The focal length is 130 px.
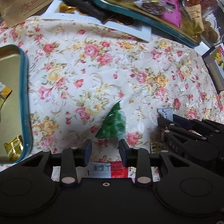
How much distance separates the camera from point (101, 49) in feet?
0.728

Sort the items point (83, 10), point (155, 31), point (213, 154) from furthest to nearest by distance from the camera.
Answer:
1. point (155, 31)
2. point (83, 10)
3. point (213, 154)

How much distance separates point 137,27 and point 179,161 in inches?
10.55

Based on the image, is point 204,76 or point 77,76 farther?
point 204,76

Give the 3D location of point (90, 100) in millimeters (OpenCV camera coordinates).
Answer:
(-36, -20, 217)

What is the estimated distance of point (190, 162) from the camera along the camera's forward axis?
7.2 cm

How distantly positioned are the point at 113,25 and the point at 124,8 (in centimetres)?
4.4

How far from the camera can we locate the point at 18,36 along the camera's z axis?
0.173 m

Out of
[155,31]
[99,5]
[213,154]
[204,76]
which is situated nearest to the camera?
[213,154]

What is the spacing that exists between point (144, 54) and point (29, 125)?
0.256m

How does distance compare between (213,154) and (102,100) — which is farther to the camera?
(102,100)

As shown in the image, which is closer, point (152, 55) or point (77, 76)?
point (77, 76)

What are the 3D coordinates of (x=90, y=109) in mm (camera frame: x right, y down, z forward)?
(-37, -4, 216)

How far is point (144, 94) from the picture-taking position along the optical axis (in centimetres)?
24.0

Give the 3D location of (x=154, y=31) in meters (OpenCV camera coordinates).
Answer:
(0.101, -0.185, 0.246)

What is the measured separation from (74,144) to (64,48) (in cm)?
17.6

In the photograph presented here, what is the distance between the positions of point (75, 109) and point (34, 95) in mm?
80

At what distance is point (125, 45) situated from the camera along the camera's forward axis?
9.17 inches

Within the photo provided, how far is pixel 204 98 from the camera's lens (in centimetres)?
28.3

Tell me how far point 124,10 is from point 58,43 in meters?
0.142

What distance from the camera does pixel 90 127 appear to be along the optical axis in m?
0.214

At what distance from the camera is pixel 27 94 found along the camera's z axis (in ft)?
0.627

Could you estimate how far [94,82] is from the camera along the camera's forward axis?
218 millimetres
